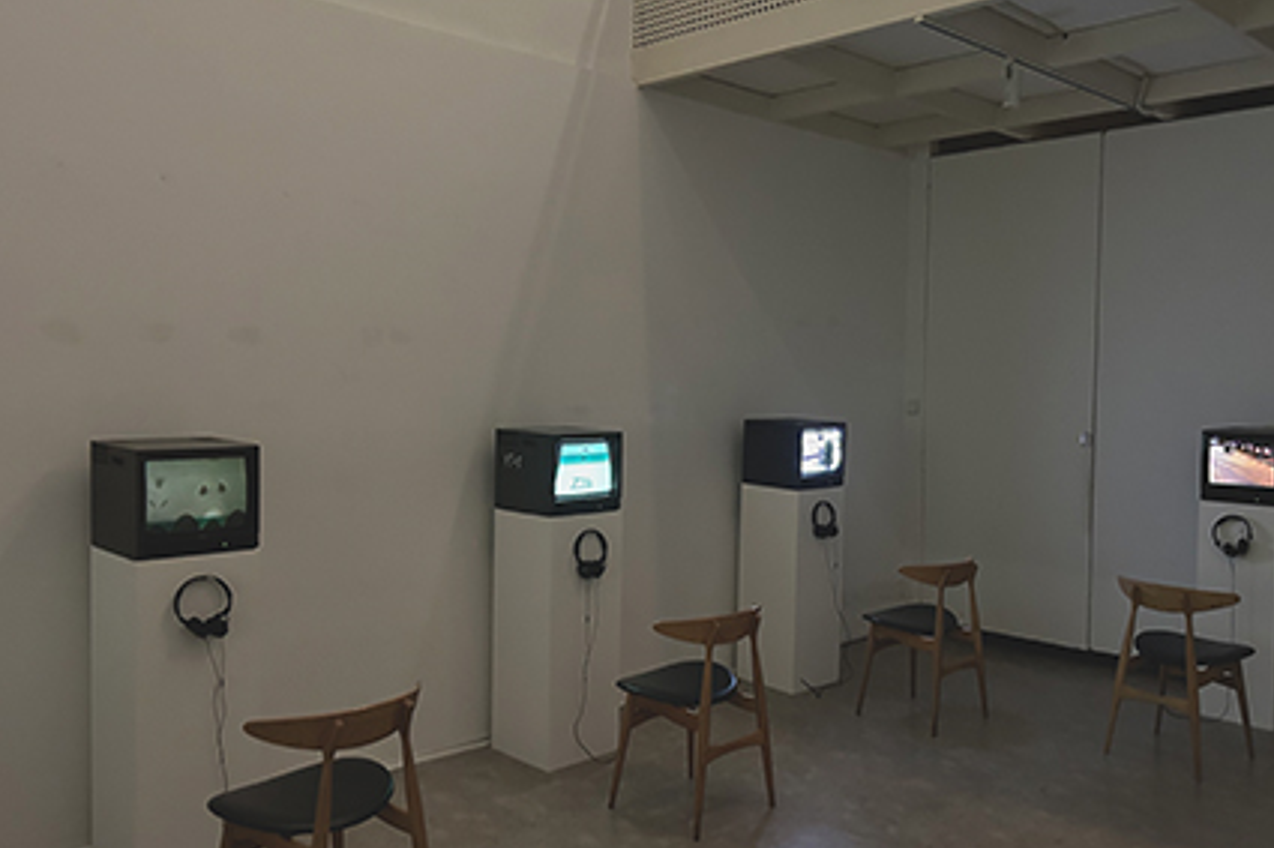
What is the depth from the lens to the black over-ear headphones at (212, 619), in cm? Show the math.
Edges: (202, 574), (202, 640)
Actual size across the view ~ 22.1 cm
Size in the image = 640 - 574 = 66 px
Focal length ~ 1130 px
Distance from the camera = focal length * actual size / size in the image = 1130 * 22.1 / 66 = 378.4 cm
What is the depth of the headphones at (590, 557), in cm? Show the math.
Edges: (589, 527), (589, 581)
Actual size across the view ~ 23.8 cm
Size in the image = 581 - 527 = 54 px
Distance from the camera = focal length * actual size / size in the image = 1130 * 23.8 / 54 = 498.0 cm
